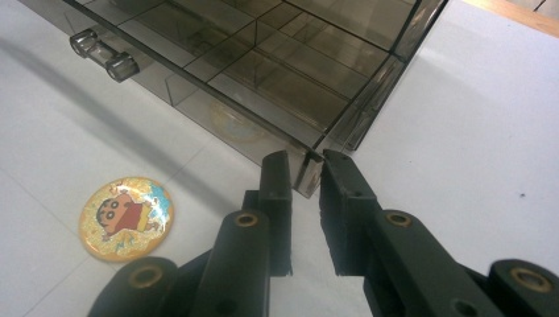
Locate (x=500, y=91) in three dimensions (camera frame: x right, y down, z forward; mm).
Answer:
(183, -55, 235)

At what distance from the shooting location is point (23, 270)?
0.131m

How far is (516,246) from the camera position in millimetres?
164

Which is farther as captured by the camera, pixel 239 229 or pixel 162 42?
pixel 162 42

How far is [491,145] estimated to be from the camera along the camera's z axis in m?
0.202

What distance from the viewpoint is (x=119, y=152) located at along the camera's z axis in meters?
0.168

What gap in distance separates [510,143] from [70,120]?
0.298 metres

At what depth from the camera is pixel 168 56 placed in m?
0.210

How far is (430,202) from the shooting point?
0.569 ft

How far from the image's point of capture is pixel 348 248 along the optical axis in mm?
74

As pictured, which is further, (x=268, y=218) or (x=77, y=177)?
(x=77, y=177)

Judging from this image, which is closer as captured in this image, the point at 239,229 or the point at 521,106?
the point at 239,229

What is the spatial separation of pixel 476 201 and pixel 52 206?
242 mm

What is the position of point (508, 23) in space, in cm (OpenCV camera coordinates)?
(23.8, -14.0, 29.5)

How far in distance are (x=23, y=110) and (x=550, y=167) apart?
0.349m

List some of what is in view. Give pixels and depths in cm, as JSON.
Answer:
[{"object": "handle", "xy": [99, 54], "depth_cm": 12.1}]

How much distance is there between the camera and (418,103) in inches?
8.53

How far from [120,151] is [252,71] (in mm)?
99
